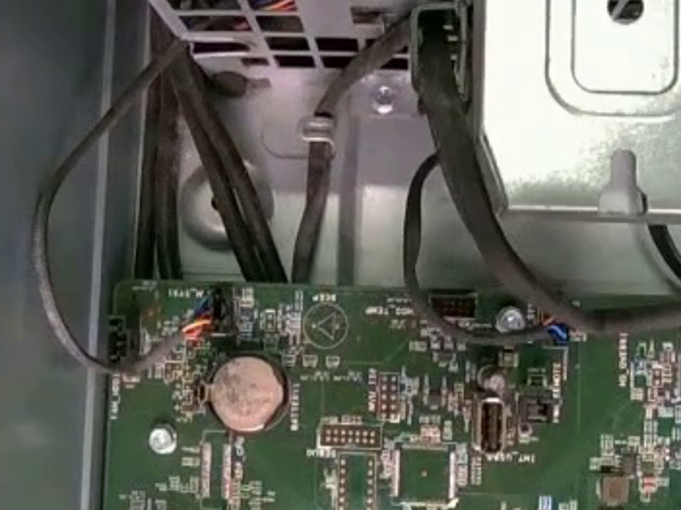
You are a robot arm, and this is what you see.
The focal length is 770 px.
(1) Estimate depth: the surface at (482, 78). Use inches.
Solution: Depth: 5.2 inches.
(2) Measured from the camera, is the surface at (553, 49) farther than the surface at (625, 249)?
Solution: No.
(3) Depth reading at the surface at (573, 31), in inches?
Solution: Close to 5.1 inches.
(4) Could you tell me how far apart the surface at (573, 31) and the surface at (138, 80) really are, in inches?
Solution: 4.6 inches or so.
(5) What's the depth to the surface at (421, 119), in inches?
Solution: Roughly 9.0 inches from the viewpoint.
(6) Give the depth of the surface at (138, 80) relative to the camera. Use inches.
Solution: Estimated at 8.0 inches.
